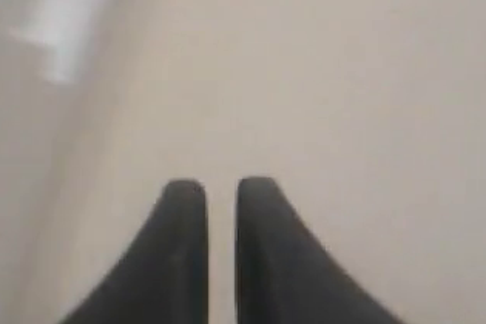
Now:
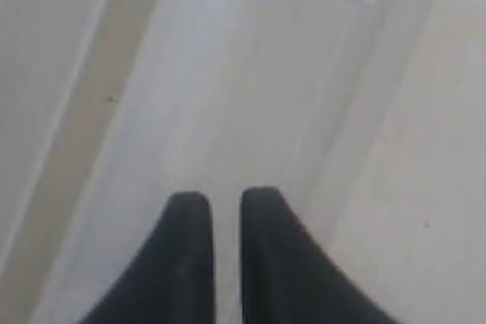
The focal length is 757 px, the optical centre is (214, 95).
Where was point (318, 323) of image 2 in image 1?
on the gripper
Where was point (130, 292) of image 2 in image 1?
on the gripper
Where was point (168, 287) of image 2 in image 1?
on the gripper
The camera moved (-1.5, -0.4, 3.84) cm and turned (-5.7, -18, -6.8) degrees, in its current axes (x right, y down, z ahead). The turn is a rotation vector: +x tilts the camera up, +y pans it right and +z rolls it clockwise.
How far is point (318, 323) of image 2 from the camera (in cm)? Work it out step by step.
Same point in image 1: it moves with the camera, so can't triangulate
Depth ~ 8.2 cm
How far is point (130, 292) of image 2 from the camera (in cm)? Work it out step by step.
Same point in image 1: it moves with the camera, so can't triangulate
Depth ~ 8.9 cm
